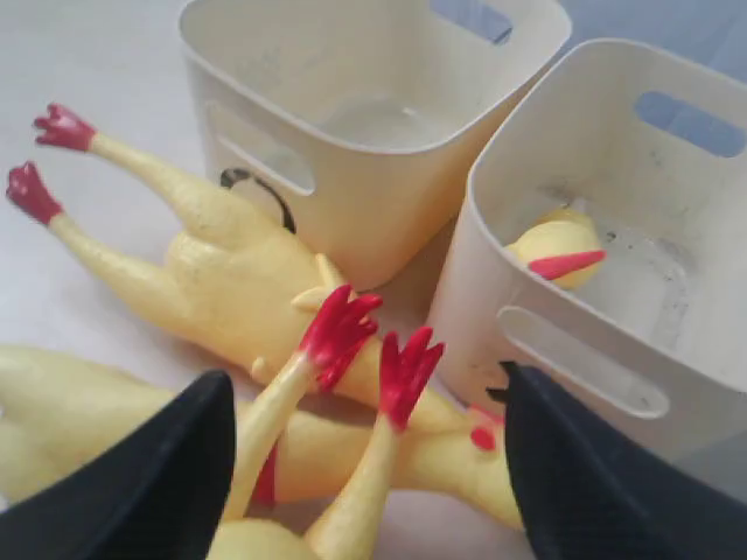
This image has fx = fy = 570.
Need to align with the red feet @ column 63, row 127: what's my horizontal and vertical correction (millimetres)? No need to be exact. Positive means right and down.
=> -168, -26
Forward distance along the approach axis, fingertips to the red feet @ column 63, row 127 (millimetres)? No need to be exact.
=> 228
